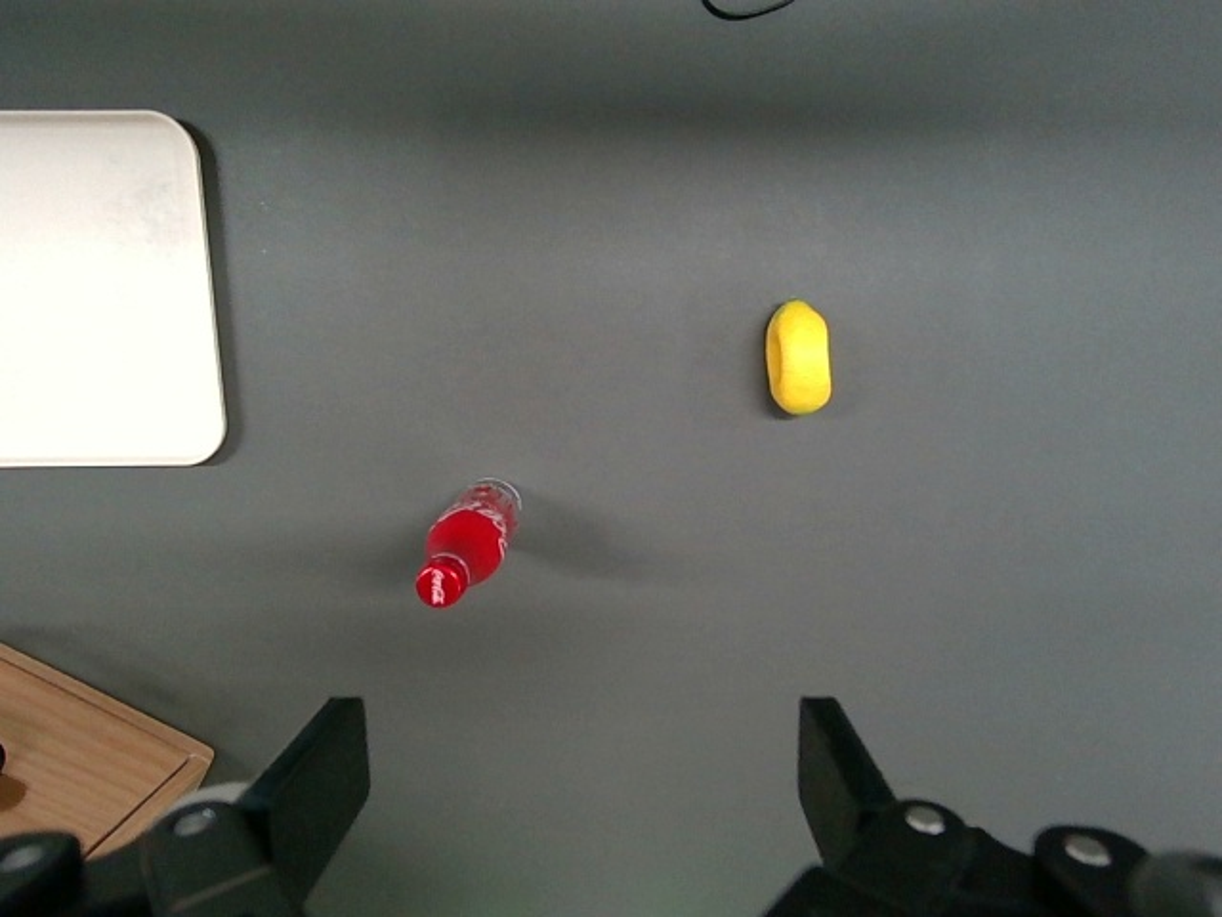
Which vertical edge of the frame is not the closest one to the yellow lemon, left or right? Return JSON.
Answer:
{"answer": "left"}
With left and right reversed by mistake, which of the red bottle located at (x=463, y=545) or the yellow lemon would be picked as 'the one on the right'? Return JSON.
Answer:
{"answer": "the red bottle"}
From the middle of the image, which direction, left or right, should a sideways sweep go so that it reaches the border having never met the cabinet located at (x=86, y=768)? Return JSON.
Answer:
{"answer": "right"}
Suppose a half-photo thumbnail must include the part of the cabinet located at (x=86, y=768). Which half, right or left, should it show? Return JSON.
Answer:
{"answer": "left"}
